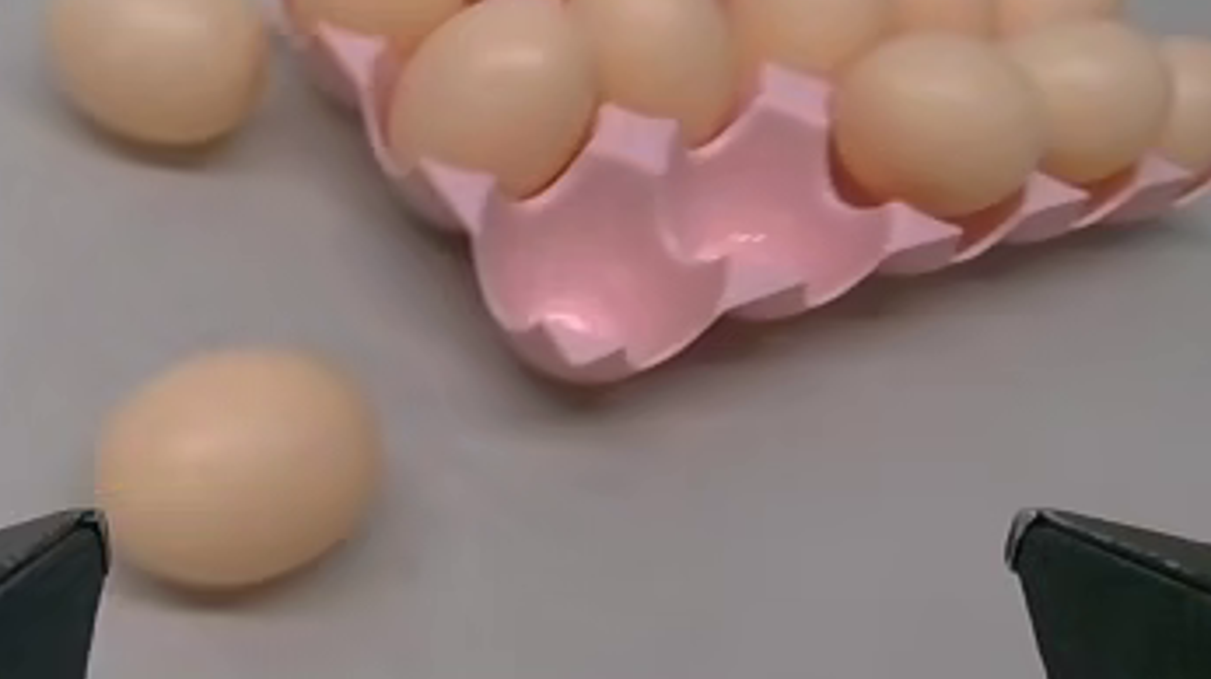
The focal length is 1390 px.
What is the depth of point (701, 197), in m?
0.294
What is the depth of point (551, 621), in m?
0.239
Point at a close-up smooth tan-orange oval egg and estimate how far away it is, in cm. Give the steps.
Position in the image: (495, 96)
Opposite edges: (409, 60), (593, 116)
Apparent span = sqrt((593 - 409)^2 + (116 - 60)^2) = 192 px
Actual span ≈ 3.8 cm
Distance = focal length * actual span / apparent span = 1390 * 3.8 / 192 = 27.5 cm
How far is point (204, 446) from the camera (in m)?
0.204
